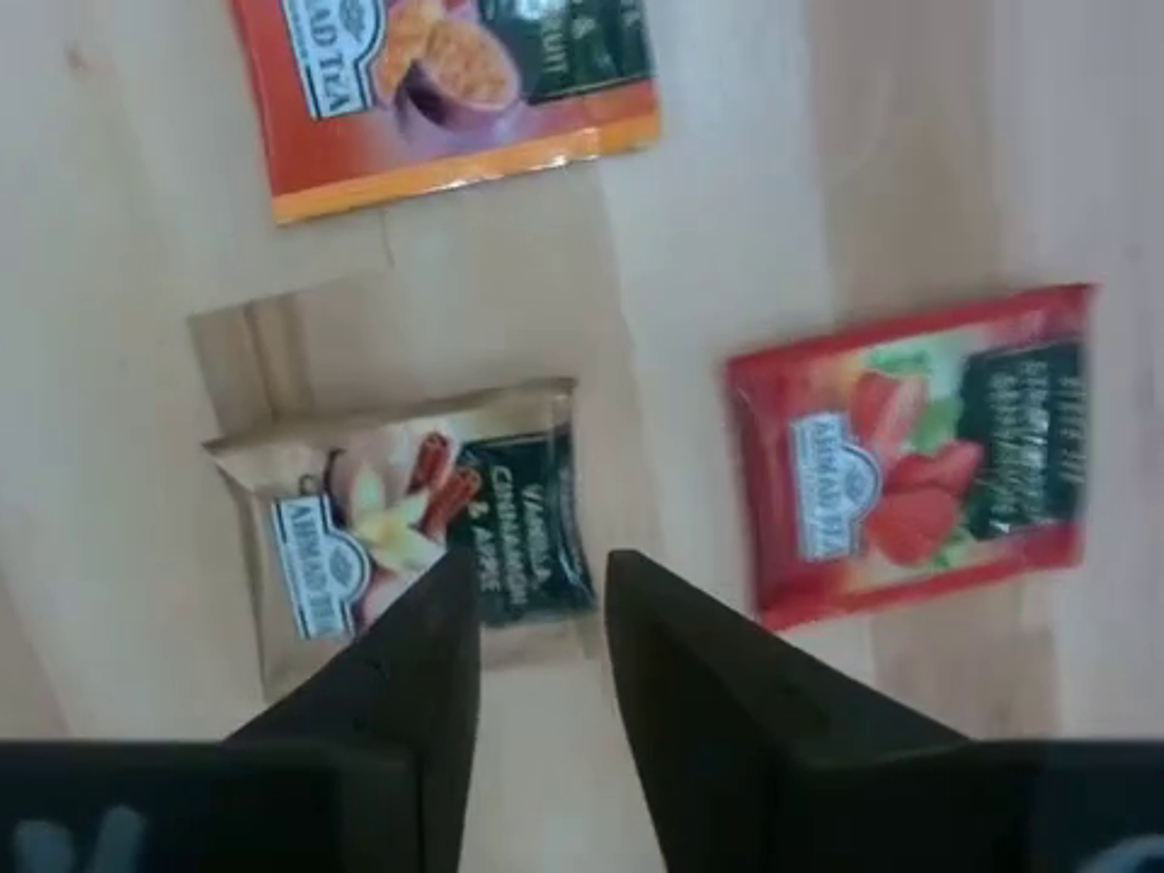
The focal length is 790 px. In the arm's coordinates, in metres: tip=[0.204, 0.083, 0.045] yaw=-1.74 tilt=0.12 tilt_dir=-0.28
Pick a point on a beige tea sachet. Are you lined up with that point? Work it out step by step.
Beige tea sachet: at (406, 534)
Going straight down, the gripper lands at: (516, 465)
Offset right in the image ≈ -0.024 m
Offset up in the image ≈ -0.016 m
Image right, in the arm's axes = (cos(yaw), sin(yaw)) = (cos(-1.74), sin(-1.74)) = (-0.168, -0.986)
Image up, in the arm's axes = (-sin(yaw), cos(yaw)) = (0.986, -0.168)
Move = offset right × image right + offset up × image up = -0.024 × (-0.168, -0.986) + (-0.016) × (0.986, -0.168) = (-0.012, 0.026) m
New position = tip + move = (0.204, 0.083) + (-0.012, 0.026) = (0.192, 0.109) m
Distance to move = √((-0.012)² + 0.026²) = 0.029 m
Lined up (within 0.02 m)? 0.029 ≥ 0.02, so no
